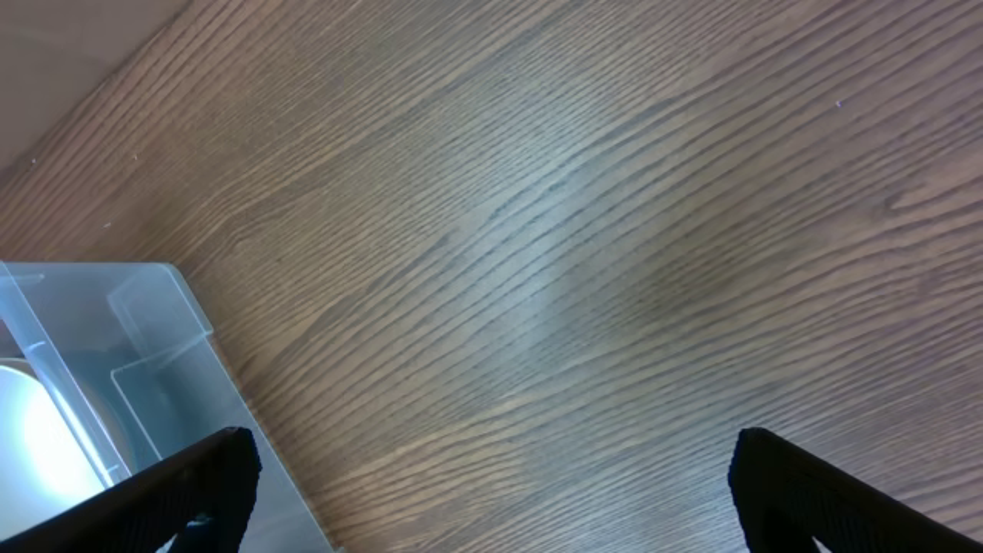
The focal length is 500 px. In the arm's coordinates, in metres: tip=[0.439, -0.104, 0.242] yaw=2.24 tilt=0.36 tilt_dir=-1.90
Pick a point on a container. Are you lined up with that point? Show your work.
Container: pixel (103, 323)
Where the gripper would land: (563, 282)
Offset right in the image: about -0.307 m
Offset up in the image: about -0.032 m
Image right, in the arm's axes = (cos(yaw), sin(yaw)) = (cos(2.24), sin(2.24)) = (-0.620, 0.784)
Image up, in the arm's axes = (-sin(yaw), cos(yaw)) = (-0.784, -0.620)
Move = offset right * image right + offset up * image up = -0.307 * (-0.620, 0.784) + (-0.032) * (-0.784, -0.620) = (0.215, -0.221) m
Target = tip + move = (0.439, -0.104) + (0.215, -0.221) = (0.654, -0.325) m
Length of the move = sqrt(0.215^2 + (-0.221)^2) = 0.308 m
Lined up (within 0.02 m)? 0.308 >= 0.02, so no
